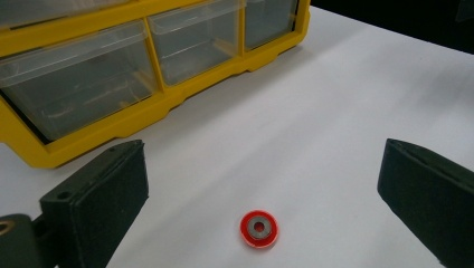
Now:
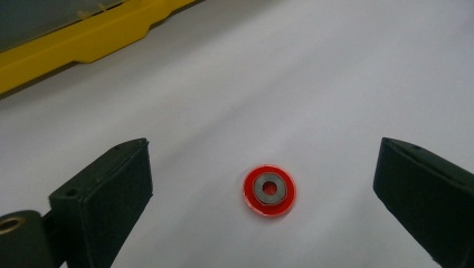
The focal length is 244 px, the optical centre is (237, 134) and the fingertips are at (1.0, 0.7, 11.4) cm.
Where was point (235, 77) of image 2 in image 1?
[233, 145]
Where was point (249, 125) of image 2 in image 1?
[244, 181]
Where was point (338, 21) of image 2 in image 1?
[310, 100]
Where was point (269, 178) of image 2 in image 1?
[259, 219]
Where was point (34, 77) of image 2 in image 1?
[86, 150]
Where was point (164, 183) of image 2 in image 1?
[175, 228]
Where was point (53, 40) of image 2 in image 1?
[103, 124]
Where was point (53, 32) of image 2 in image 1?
[102, 119]
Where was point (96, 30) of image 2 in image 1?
[133, 116]
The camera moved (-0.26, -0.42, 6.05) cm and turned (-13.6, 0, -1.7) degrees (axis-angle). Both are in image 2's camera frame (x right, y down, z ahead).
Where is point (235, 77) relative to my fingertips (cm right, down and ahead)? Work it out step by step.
Same point in image 1: (233, 145)
Lens distortion: small
With the camera's turn undone = (233, 145) rotated by (13.6, 0, 1.7) degrees = (233, 86)
Shift in y = 86 - 77 = 9 px, too small to triangulate
Depth by eye: about 18.4 cm
Right of the camera = (x - centre x) * depth / focal length = (235 - 237) * 18.4 / 244 = -0.2 cm
Down from the camera = (y - centre y) * depth / focal length = (77 - 134) * 18.4 / 244 = -4.3 cm
From the fingertips = (right, down, depth) - fingertips = (-0.2, -4.3, 18.4) - (1.0, 0.7, 11.4) = (-1.2, -5.0, 7.0) cm
If I closed now, would that point be between the fingertips? no
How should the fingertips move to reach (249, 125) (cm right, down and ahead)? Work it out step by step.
Same point in image 1: (244, 181)
Lens distortion: small
With the camera's turn undone = (244, 181) rotated by (13.6, 0, 1.7) degrees = (243, 123)
Shift in x = 243 - 249 = -6 px, too small to triangulate
Depth by eye: about 16.2 cm
Right of the camera = (x - centre x) * depth / focal length = (249 - 237) * 16.2 / 244 = 0.8 cm
Down from the camera = (y - centre y) * depth / focal length = (125 - 134) * 16.2 / 244 = -0.6 cm
From the fingertips = (right, down, depth) - fingertips = (0.8, -0.6, 16.2) - (1.0, 0.7, 11.4) = (-0.2, -1.3, 4.8) cm
If I closed now, would that point be between the fingertips? no
